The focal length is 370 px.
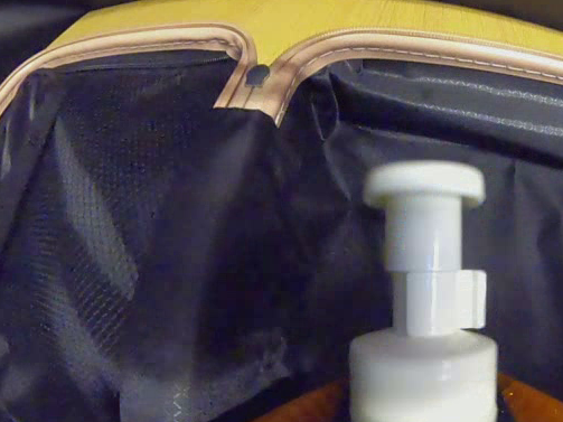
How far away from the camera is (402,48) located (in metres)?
0.16

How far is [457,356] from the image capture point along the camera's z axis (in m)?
0.08

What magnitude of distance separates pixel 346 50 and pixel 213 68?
0.07 m

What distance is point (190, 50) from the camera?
19.6 cm

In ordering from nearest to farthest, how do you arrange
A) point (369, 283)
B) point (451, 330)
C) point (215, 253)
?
point (451, 330) < point (215, 253) < point (369, 283)

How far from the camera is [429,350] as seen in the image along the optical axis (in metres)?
0.09

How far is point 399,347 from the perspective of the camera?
3.57 inches

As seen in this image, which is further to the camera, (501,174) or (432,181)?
(501,174)

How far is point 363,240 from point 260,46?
0.23m

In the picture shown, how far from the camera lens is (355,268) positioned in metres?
0.17

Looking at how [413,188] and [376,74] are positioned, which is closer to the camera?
[413,188]

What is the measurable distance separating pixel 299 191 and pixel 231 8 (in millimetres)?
292

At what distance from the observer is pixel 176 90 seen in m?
0.18

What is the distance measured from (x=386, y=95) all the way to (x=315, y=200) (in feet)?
0.23

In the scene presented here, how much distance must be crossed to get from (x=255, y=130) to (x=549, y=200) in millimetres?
164

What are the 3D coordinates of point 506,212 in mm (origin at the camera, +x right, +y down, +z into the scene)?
(120, 0, 169)

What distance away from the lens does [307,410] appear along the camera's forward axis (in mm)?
108

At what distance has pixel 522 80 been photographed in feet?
0.48

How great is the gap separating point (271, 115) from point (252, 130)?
0.01 meters

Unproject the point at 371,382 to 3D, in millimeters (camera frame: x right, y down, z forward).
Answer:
(21, 55, 91)

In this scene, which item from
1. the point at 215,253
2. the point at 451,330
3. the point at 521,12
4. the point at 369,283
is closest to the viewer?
the point at 451,330

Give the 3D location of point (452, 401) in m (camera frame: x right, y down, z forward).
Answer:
(0.041, 0.059, 0.078)

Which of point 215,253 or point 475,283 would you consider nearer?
point 475,283
